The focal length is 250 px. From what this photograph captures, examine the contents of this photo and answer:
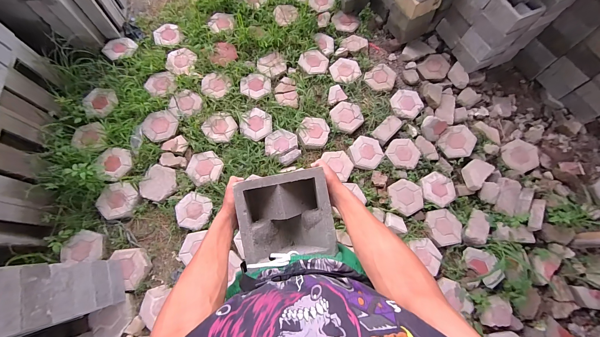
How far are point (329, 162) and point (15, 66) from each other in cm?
162.8

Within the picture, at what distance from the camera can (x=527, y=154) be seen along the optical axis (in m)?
1.516

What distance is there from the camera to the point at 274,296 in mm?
326

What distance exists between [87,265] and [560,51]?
8.562 feet

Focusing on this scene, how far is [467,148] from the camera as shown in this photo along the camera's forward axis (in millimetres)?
1514

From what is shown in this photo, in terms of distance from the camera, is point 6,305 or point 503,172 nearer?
point 6,305

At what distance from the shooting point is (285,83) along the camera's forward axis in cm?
161.9

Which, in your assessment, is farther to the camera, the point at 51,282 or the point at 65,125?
the point at 65,125

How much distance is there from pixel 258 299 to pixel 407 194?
4.354 ft

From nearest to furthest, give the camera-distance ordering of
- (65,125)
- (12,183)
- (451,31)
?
1. (12,183)
2. (65,125)
3. (451,31)

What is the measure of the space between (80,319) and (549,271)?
7.741 ft

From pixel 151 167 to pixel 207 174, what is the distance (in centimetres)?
30.7

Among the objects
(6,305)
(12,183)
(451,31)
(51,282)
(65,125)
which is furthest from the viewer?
(451,31)

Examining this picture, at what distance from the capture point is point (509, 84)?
1668 millimetres

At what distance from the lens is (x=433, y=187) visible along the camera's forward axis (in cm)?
147.1

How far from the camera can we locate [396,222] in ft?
4.592

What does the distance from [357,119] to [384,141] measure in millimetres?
216

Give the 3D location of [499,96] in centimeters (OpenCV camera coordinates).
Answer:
(127.4, -45.9, 161.5)

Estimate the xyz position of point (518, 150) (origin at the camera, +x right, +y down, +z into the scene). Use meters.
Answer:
(1.321, -0.107, 1.527)

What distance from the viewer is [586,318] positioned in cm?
131.1

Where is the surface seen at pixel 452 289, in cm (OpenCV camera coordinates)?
(77.2, 61.6, 128.0)

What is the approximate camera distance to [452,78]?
161.4 centimetres

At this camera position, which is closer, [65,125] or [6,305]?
[6,305]
